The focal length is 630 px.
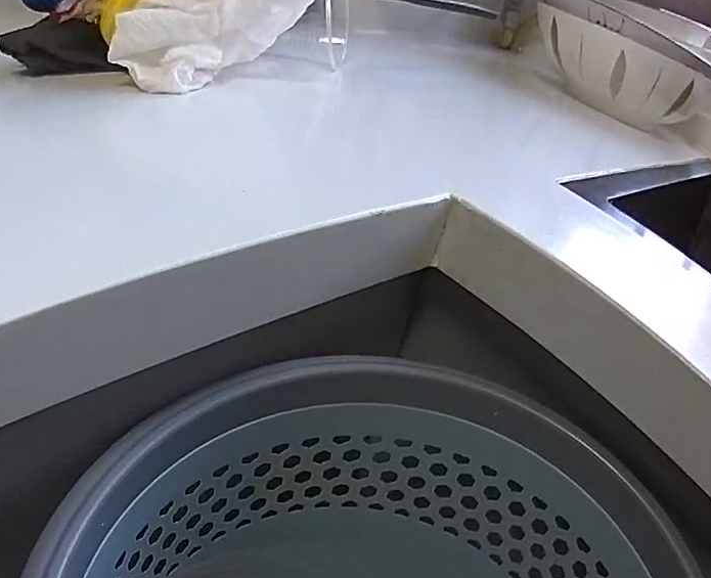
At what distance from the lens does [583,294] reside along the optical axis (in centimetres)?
24.7

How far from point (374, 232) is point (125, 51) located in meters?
0.180

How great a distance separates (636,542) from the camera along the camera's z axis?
24.4cm

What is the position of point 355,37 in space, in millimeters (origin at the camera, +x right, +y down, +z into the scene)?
(14, -253, 599)

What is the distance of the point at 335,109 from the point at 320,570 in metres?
0.260

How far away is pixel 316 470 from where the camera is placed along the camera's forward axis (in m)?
0.286

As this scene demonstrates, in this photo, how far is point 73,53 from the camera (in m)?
0.337

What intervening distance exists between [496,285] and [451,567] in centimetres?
15.4

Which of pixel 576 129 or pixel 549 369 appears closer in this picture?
pixel 549 369

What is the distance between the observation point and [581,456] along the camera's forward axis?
26.2 centimetres

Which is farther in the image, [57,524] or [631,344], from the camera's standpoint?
[631,344]

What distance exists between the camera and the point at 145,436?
0.206 m

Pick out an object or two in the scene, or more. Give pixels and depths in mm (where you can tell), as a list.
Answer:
- waste bin [505, 417]: 273 mm
- wrinkled white paper towel [209, 24]: 330 mm
- clear plastic cup [331, 24]

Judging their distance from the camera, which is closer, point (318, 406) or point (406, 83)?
point (318, 406)

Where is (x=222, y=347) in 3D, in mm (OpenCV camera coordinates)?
(-49, 21, 226)

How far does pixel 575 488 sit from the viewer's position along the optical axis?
265 millimetres

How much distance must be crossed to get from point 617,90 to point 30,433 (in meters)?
0.594

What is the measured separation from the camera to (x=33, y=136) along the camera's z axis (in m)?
0.253
